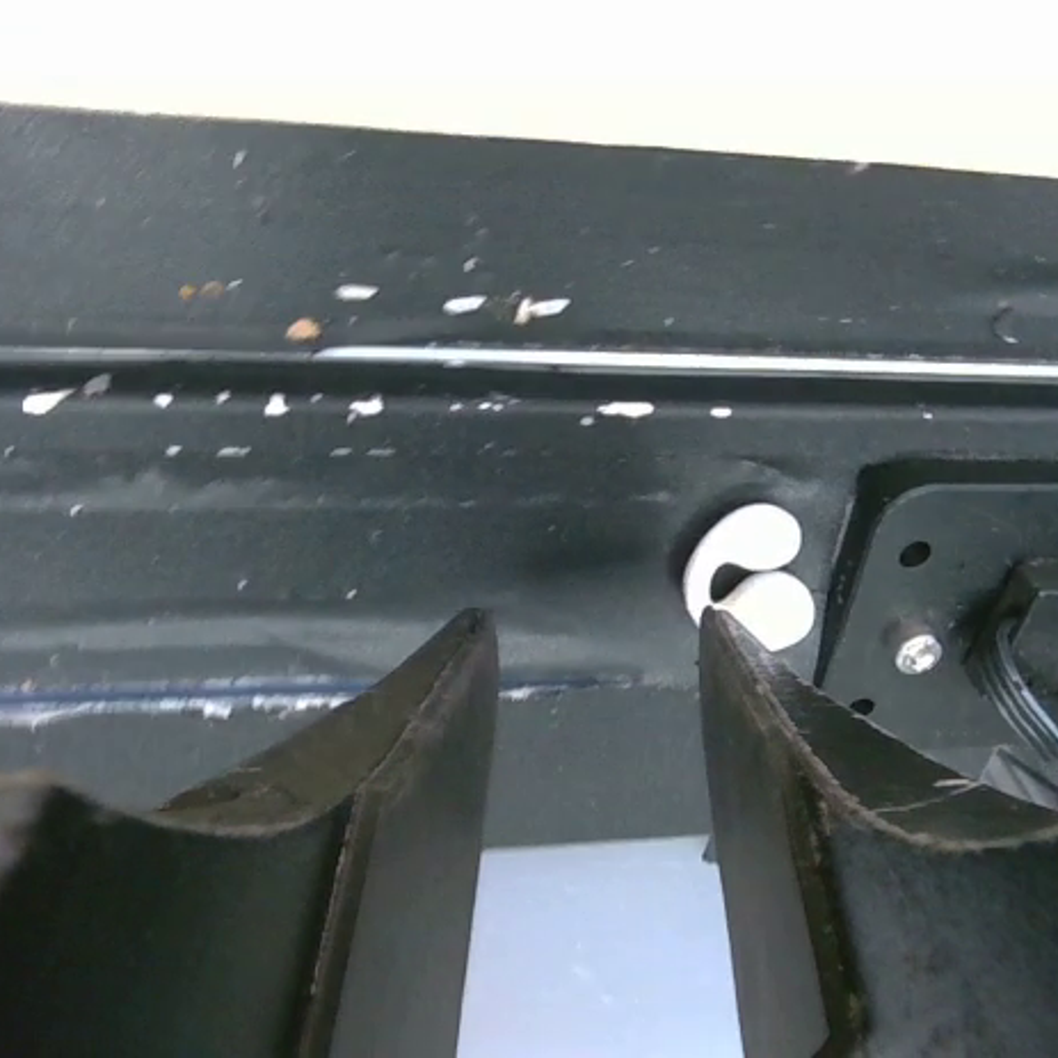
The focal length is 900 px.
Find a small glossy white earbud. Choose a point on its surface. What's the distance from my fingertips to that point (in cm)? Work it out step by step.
Where the fingertips would meet: pixel (599, 631), depth ≈ 14.9 cm
Small glossy white earbud: pixel (759, 538), depth ≈ 16.5 cm
Ahead = object depth − fingertip depth = 16.5 − 14.9 = 1.6 cm
Right of the fingertips ≈ 2.9 cm
Down from the fingertips ≈ -1.5 cm
Distance = √(ahead² + right² + down²) = √(1.6² + 2.9² + (-1.5)²) = 3.6 cm
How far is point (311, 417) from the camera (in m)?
0.141
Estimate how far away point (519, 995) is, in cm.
24.7
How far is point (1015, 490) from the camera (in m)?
0.166
